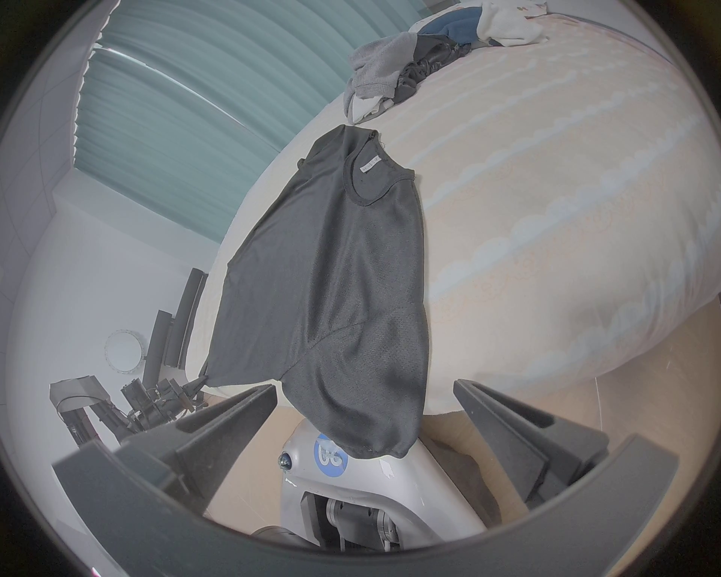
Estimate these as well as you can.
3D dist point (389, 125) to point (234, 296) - 48.9 cm
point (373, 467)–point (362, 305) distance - 28.5 cm
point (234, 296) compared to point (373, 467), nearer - Point (373, 467)
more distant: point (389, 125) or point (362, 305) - Point (389, 125)
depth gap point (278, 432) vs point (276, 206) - 33.4 cm
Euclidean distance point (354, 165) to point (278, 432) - 110.9 cm
